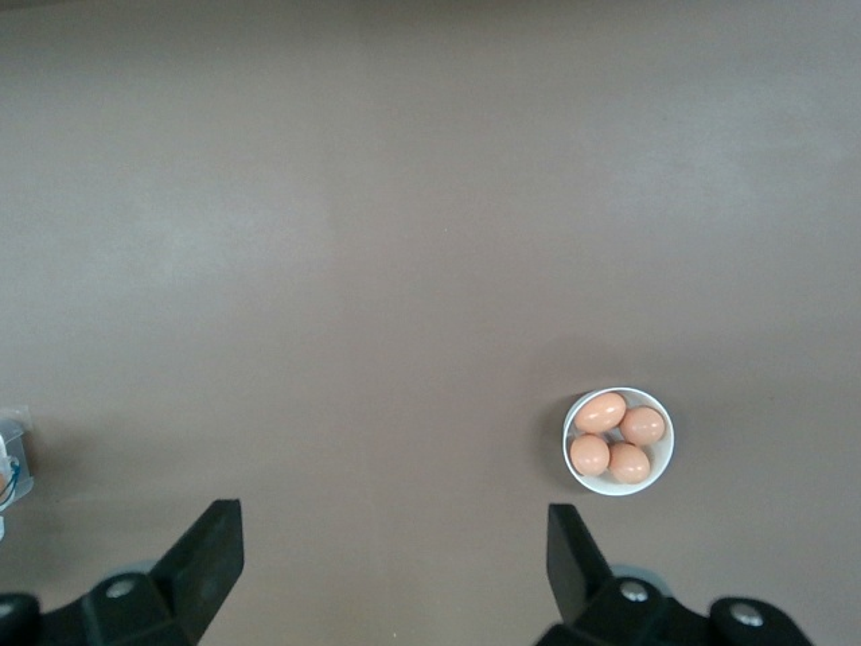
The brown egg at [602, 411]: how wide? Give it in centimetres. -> 3.7 centimetres.
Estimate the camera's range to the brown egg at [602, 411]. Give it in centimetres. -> 54.7 centimetres.
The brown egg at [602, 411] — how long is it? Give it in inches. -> 2.3 inches.
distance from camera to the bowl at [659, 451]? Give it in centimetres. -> 55.1 centimetres.
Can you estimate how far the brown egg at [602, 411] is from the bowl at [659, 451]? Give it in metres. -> 0.077 metres.
